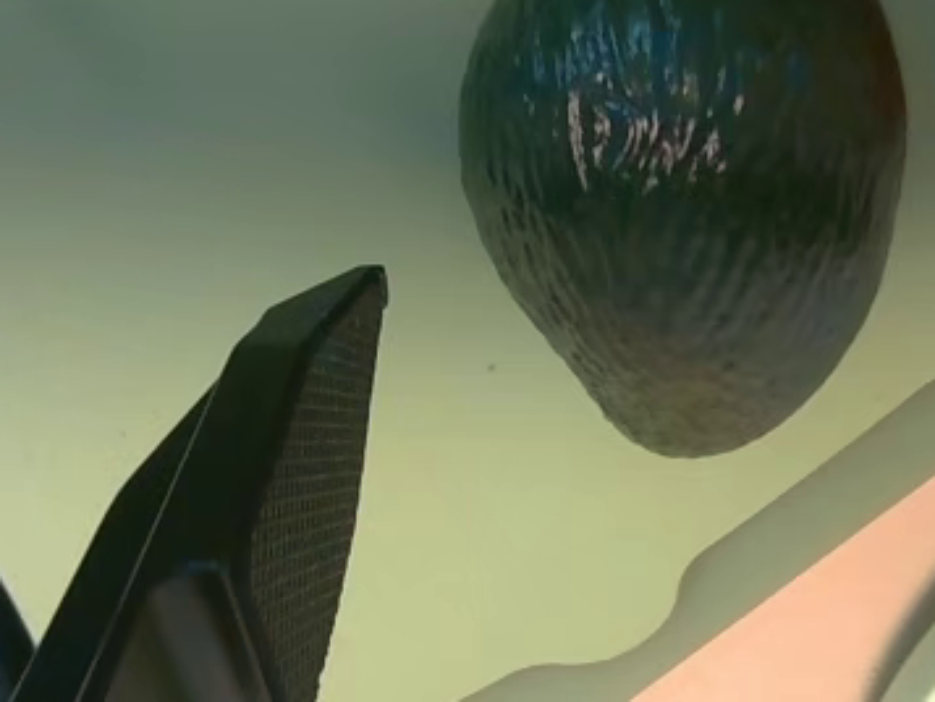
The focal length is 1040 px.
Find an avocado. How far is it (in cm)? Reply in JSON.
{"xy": [679, 121], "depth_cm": 12.5}
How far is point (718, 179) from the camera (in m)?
0.127
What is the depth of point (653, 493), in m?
0.195
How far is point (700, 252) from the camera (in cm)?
13.0
